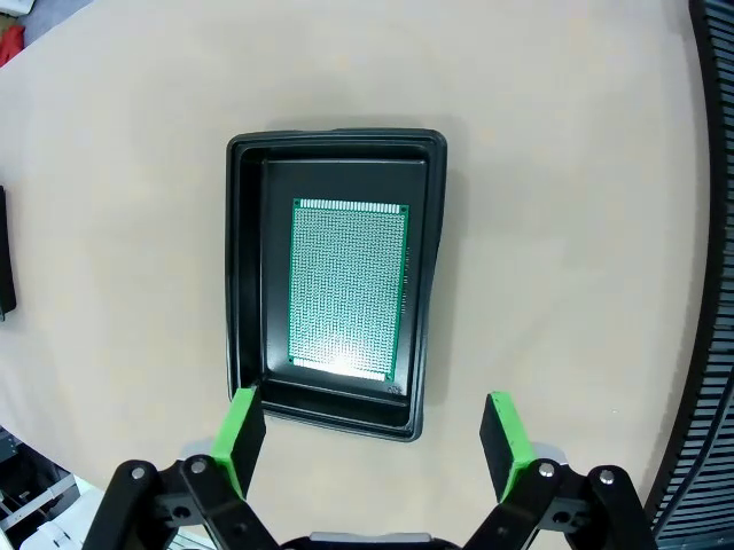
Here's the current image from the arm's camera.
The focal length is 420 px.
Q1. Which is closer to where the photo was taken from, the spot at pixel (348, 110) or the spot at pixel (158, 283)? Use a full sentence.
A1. Of the two, the spot at pixel (348, 110) and the spot at pixel (158, 283), the one nearest the camera is the spot at pixel (348, 110).

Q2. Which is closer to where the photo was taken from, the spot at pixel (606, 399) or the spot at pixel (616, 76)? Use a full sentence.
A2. Of the two, the spot at pixel (606, 399) and the spot at pixel (616, 76), the one nearest the camera is the spot at pixel (616, 76).

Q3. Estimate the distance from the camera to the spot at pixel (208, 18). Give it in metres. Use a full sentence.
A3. The distance from the camera to the spot at pixel (208, 18) is 0.268 metres.

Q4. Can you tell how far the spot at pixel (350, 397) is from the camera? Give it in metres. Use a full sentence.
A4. Measured from the camera, the spot at pixel (350, 397) is 0.284 metres away.

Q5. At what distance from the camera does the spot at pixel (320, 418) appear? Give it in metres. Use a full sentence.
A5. Relative to the camera, the spot at pixel (320, 418) sits at a depth of 0.265 metres.

